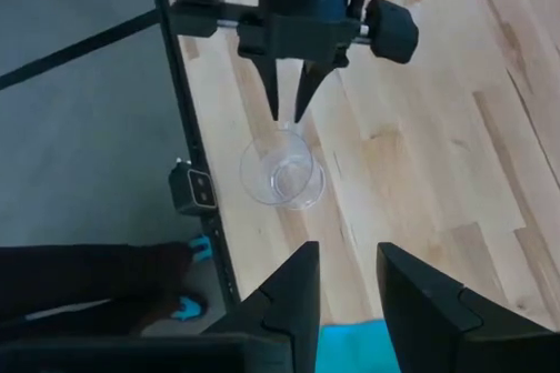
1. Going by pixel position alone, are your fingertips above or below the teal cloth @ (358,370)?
above
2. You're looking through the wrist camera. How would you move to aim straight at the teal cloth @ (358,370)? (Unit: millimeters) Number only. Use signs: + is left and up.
(-27, -247)
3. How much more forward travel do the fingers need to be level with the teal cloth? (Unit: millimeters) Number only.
192
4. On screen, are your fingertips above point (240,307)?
yes
